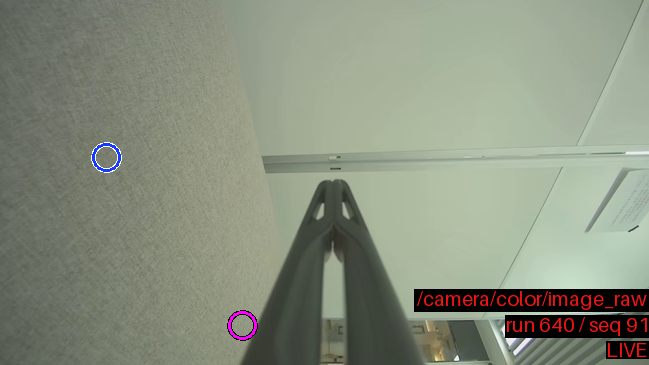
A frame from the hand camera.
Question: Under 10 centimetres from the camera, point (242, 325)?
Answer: No.

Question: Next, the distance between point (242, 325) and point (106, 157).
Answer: 28.4 centimetres.

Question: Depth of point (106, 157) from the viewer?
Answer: 15.1 centimetres.

